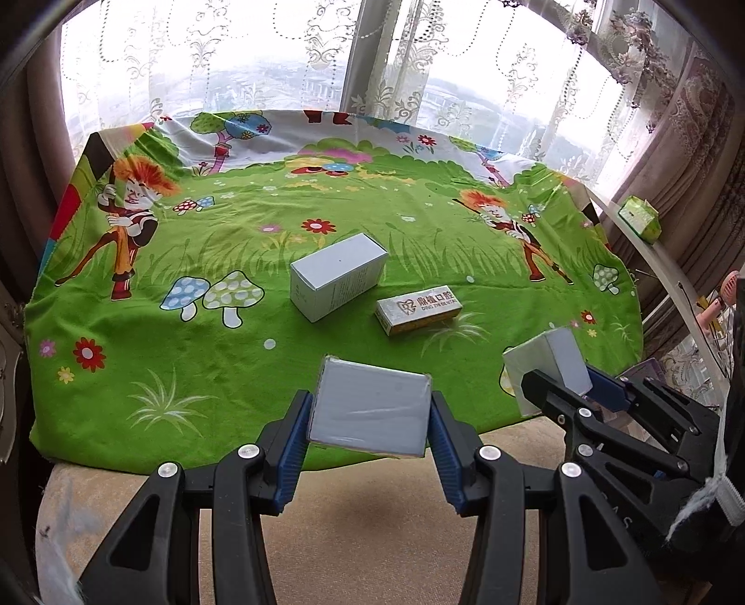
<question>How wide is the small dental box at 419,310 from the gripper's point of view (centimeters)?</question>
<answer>It measures about 3.4cm.</answer>
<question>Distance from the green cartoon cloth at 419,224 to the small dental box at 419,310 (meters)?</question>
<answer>Estimated: 0.177m.</answer>
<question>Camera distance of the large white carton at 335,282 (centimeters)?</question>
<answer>About 22.2cm from the camera.</answer>
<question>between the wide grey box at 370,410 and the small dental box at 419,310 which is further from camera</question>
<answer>The small dental box is farther.</answer>
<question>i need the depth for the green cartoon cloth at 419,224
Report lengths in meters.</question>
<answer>Looks like 0.374m.</answer>
